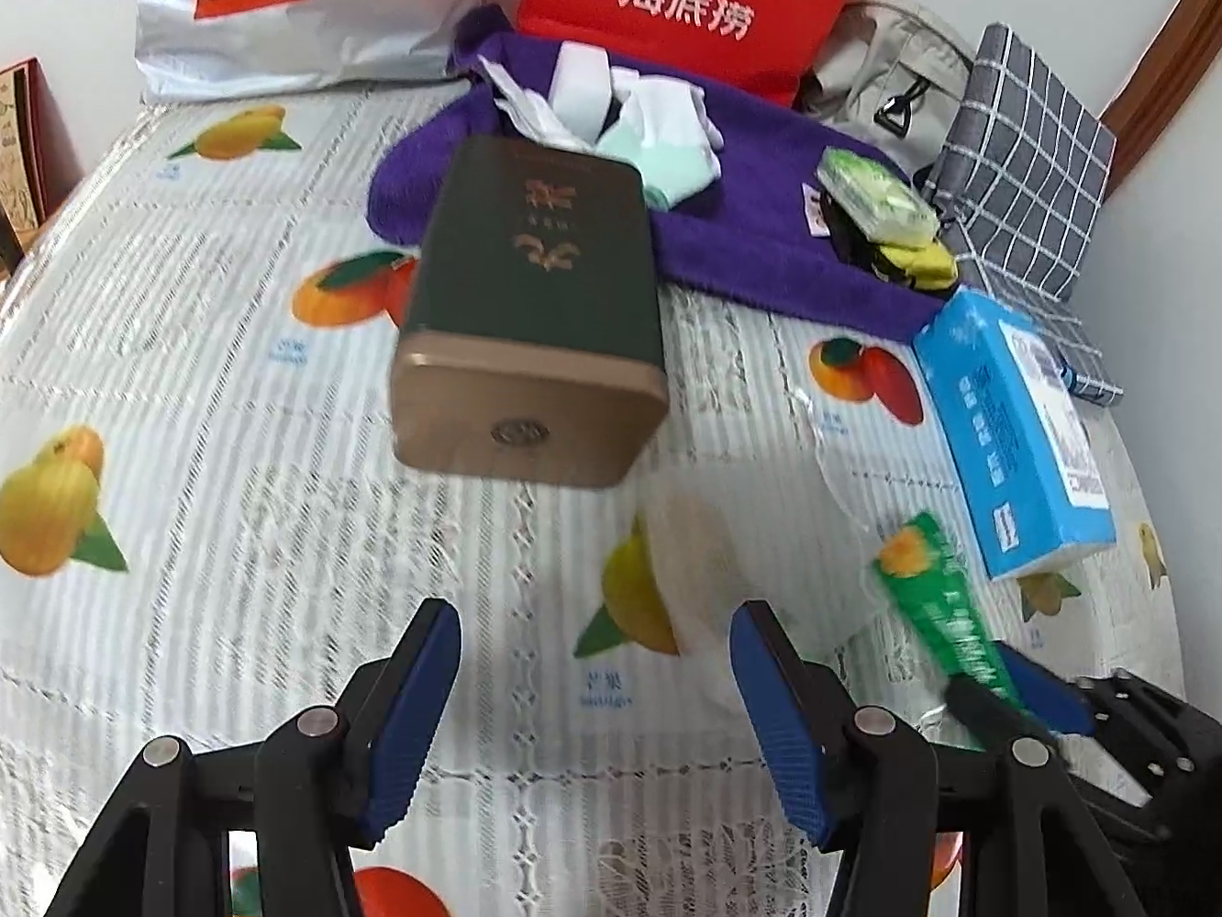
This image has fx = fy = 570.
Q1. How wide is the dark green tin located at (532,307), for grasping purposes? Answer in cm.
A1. about 7.4 cm

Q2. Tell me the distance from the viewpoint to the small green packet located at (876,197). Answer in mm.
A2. about 273 mm

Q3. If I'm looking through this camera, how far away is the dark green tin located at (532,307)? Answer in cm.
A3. about 15.5 cm

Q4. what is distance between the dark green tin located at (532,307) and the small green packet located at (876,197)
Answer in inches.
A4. about 9.6 in

